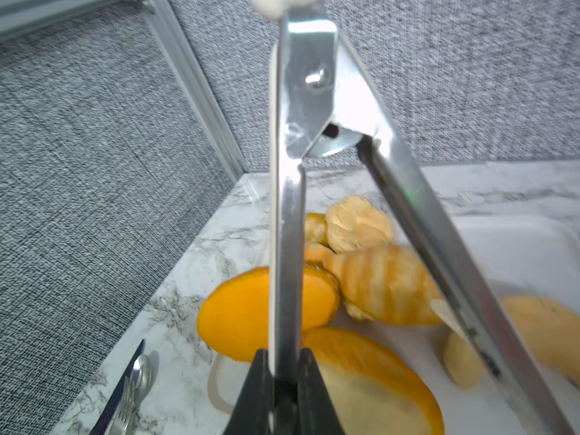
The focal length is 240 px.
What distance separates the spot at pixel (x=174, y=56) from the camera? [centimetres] around 49.0 cm
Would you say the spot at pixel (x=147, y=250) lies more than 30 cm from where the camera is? yes
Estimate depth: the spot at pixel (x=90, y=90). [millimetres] around 389 mm
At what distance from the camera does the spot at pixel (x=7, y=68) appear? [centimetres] around 31.2 cm
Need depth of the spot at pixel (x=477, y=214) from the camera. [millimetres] around 330 mm
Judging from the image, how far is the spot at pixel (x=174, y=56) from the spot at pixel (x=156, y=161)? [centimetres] around 20.3 cm
